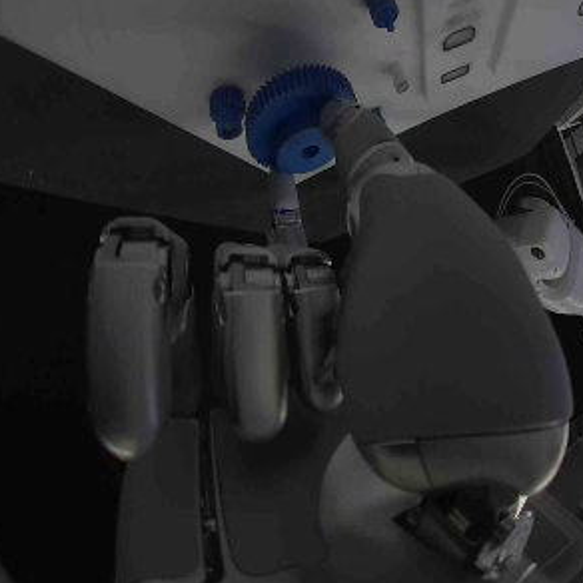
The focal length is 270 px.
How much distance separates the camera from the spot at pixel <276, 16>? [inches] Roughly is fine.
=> Its depth is about 4 in.
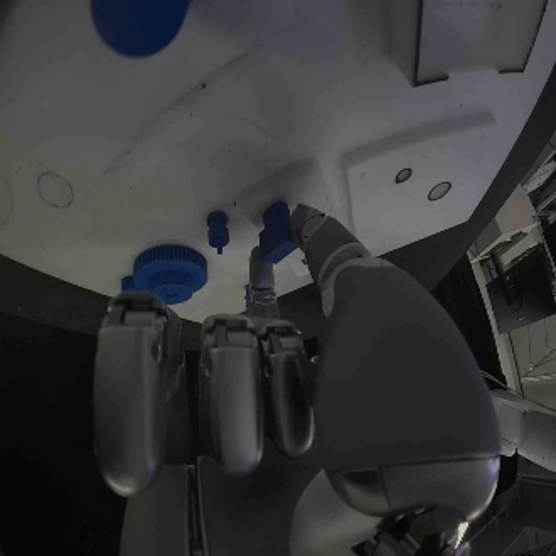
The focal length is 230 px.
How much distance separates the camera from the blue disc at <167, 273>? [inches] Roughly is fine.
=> Its depth is about 6 in.
